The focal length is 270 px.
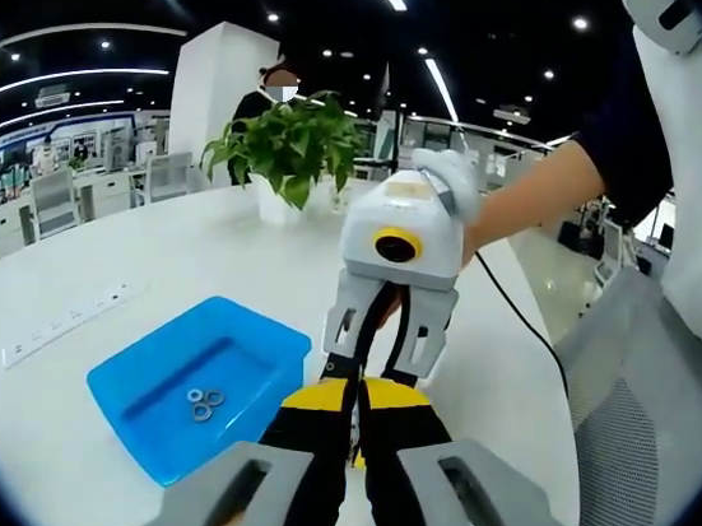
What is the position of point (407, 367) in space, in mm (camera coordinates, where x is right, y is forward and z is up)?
(34, 154, -64)

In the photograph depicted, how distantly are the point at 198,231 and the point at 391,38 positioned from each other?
3.906 metres

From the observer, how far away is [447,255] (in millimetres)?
149

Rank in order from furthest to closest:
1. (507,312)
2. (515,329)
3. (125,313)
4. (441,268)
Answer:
1. (507,312)
2. (515,329)
3. (125,313)
4. (441,268)

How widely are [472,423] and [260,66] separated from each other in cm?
395.4

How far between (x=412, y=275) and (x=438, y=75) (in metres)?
4.813

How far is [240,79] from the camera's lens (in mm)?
2561

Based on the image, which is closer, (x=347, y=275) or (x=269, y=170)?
(x=347, y=275)

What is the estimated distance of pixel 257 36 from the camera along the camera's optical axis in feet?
7.964

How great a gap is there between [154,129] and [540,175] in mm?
6445

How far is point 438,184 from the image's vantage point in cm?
14.7

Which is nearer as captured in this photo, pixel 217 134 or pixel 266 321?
pixel 266 321

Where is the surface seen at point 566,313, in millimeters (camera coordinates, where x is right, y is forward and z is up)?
(2173, 2043, -528)

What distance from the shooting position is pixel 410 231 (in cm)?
13.7

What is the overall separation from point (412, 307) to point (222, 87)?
3.433 meters

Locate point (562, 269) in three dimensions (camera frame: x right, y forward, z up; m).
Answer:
(3.218, 3.172, -0.114)

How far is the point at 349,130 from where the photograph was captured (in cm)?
59.3

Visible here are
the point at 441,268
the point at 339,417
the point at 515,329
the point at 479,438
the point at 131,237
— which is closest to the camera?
the point at 339,417

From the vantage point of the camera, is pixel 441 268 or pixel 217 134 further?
pixel 217 134

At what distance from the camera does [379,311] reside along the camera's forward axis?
7.25 inches

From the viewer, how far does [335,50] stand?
3263 millimetres

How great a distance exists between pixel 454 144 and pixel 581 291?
394.8 cm

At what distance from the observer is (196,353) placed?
228mm
